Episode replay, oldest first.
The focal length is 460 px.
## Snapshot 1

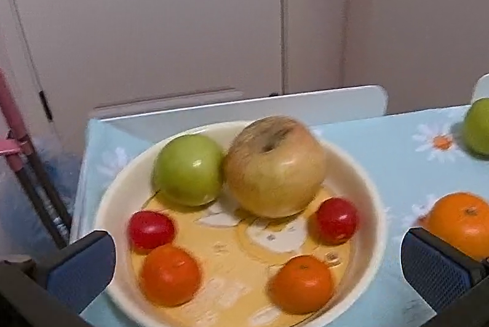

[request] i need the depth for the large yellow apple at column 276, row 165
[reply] 303 millimetres
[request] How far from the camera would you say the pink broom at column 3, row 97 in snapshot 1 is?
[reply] 450 millimetres
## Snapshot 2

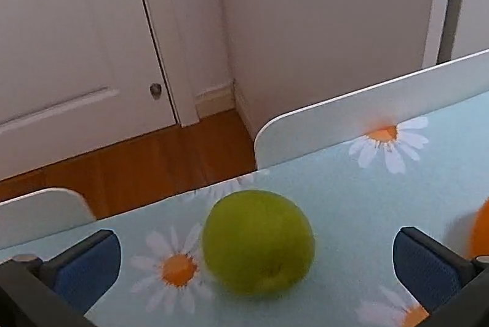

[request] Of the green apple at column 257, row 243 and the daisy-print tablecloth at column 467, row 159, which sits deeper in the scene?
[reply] the daisy-print tablecloth
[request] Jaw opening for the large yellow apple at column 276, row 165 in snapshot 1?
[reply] 69 millimetres
